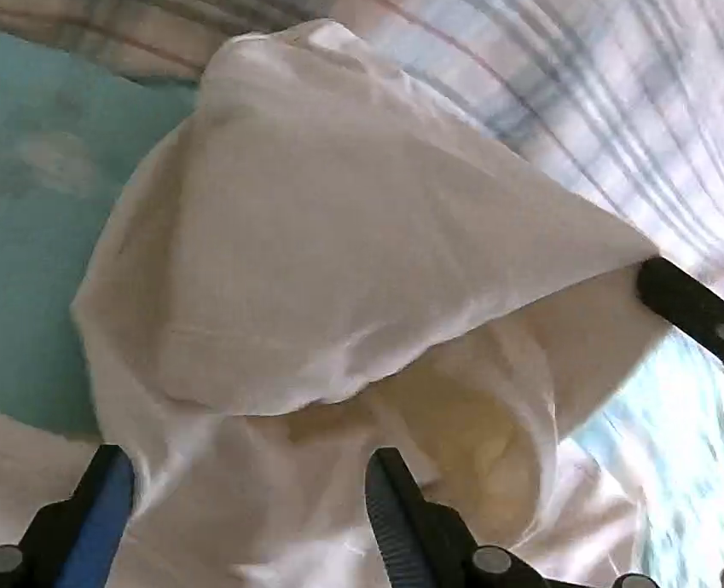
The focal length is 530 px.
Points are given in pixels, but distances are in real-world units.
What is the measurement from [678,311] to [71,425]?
209mm

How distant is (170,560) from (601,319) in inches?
6.59

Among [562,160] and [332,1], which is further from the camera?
[562,160]

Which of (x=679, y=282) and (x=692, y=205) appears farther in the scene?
(x=692, y=205)

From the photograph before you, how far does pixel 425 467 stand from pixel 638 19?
28.1 cm

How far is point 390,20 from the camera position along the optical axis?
0.234 meters

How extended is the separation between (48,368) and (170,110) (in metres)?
0.136

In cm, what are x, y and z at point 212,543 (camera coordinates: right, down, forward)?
(-4.6, 8.2, 15.5)

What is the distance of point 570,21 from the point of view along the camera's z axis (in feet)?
0.814

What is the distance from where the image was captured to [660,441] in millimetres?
442

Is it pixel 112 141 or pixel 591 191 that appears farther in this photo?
pixel 591 191

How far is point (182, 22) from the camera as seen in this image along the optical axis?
0.224 meters

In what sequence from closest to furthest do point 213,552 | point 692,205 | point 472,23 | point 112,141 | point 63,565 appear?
1. point 63,565
2. point 213,552
3. point 112,141
4. point 472,23
5. point 692,205

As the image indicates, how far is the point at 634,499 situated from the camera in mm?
373

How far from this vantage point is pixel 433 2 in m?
0.229

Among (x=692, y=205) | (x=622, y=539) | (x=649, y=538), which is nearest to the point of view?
(x=622, y=539)

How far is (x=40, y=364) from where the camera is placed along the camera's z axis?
0.502 ft

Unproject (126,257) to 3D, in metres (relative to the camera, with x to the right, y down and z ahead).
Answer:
(-0.071, -0.012, 0.151)

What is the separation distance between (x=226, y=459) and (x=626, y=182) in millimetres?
350

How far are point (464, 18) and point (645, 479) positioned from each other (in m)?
0.384

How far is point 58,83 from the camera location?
195mm

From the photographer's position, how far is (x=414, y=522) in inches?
3.57

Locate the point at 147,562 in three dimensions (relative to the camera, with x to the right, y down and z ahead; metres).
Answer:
(-0.065, 0.087, 0.144)
